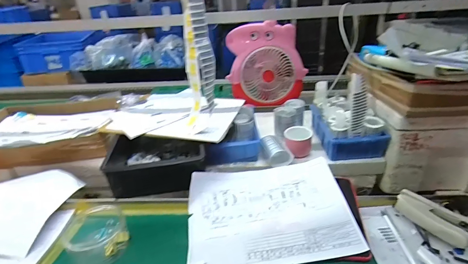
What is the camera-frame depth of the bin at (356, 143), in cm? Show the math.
Edges: (311, 122), (386, 149)
True size across the line of sight ≈ 19.8 cm
Size in the image = √((386 - 311)² + (149 - 122)²) = 80 px
Focal length ≈ 270 px
Depth = focal length · true size / size in the image = 270 · 19.8 / 80 = 66.8 cm
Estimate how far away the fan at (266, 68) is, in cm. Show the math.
Edges: (268, 20), (268, 106)
True size across the line of sight ≈ 28.6 cm
Size in the image = 106 - 20 = 86 px
Depth = focal length · true size / size in the image = 270 · 28.6 / 86 = 89.8 cm
